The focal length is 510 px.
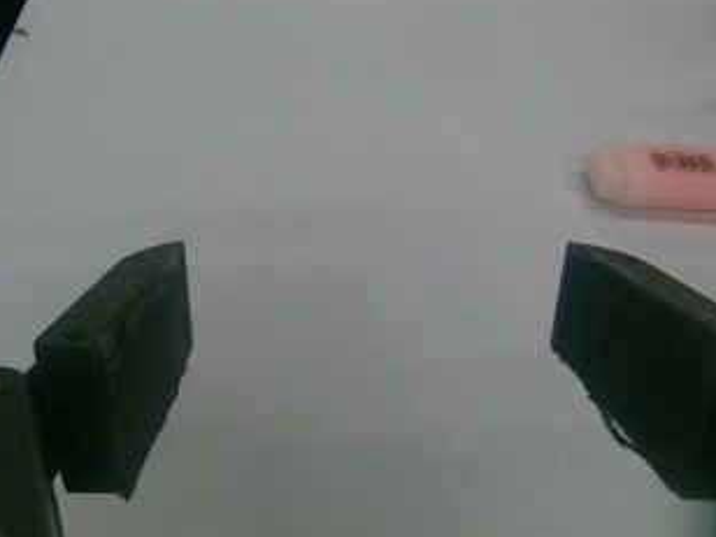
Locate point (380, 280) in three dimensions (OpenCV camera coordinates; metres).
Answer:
(0.007, 0.004, 0.161)

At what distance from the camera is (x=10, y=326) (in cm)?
13.5

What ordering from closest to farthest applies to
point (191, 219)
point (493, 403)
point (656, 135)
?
point (493, 403) → point (191, 219) → point (656, 135)

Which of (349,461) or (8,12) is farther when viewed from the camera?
(8,12)

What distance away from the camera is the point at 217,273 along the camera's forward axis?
0.507 feet

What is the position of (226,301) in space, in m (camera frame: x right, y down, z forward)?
(-0.040, 0.010, 0.149)

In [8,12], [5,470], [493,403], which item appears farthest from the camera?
[8,12]

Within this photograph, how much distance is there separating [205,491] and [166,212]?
0.299ft

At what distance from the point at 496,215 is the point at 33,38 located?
0.215 metres

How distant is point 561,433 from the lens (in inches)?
5.46

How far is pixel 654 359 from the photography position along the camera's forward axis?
0.079 m

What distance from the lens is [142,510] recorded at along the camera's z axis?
114 mm

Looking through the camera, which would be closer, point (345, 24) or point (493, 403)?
point (493, 403)

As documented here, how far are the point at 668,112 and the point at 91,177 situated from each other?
0.794 ft

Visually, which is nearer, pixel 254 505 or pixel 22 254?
pixel 254 505

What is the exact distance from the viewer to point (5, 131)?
0.590 ft

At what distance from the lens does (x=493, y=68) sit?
9.36 inches

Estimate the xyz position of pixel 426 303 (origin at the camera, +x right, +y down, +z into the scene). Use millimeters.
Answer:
(21, 11, 158)

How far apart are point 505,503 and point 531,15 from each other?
0.246 m

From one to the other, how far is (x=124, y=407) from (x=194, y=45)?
20.2 cm

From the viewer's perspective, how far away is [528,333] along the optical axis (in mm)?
156

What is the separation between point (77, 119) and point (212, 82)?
0.184 feet

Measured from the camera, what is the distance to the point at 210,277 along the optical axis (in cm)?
15.3
